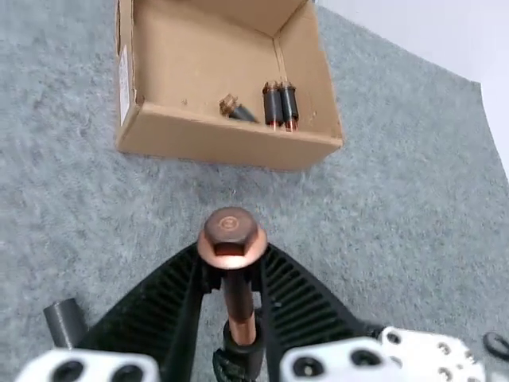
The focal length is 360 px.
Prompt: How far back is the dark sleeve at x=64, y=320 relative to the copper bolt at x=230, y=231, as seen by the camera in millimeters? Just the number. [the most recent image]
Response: 104

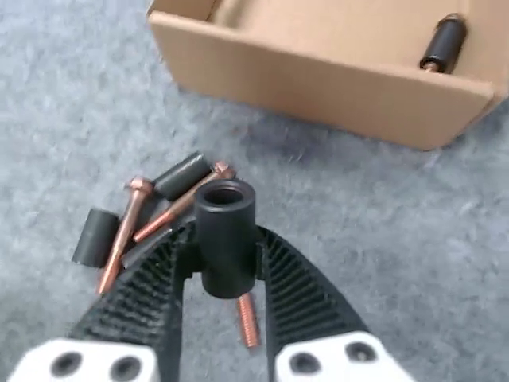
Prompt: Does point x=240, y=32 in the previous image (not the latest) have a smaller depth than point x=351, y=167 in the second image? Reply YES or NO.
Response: NO.

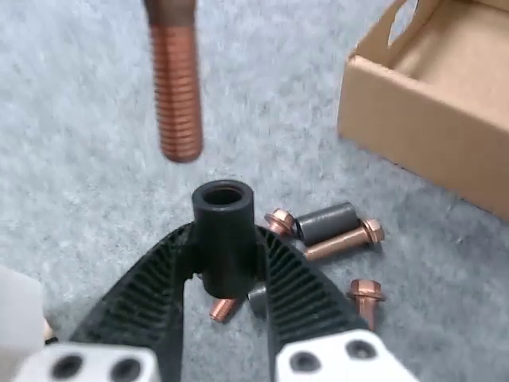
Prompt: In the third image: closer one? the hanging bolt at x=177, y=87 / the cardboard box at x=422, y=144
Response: hanging bolt

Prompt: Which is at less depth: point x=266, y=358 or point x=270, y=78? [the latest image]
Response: point x=266, y=358

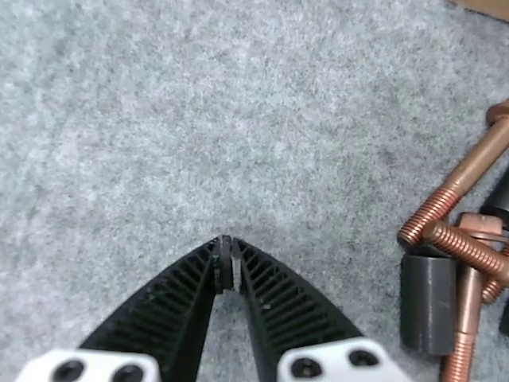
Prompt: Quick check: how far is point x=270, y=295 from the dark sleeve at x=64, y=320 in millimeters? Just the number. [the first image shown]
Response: 174

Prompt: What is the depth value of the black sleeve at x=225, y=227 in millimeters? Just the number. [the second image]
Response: 109

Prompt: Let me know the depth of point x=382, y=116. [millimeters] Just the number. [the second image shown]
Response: 204

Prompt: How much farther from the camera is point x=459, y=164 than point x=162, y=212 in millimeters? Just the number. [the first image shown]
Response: 243

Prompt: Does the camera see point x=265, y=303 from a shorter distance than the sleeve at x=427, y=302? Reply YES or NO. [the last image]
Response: YES.

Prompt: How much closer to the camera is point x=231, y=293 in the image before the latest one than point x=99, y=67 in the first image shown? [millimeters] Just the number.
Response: 188

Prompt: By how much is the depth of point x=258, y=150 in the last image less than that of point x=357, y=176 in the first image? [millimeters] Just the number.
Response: 275

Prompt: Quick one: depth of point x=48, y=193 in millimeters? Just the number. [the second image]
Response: 233

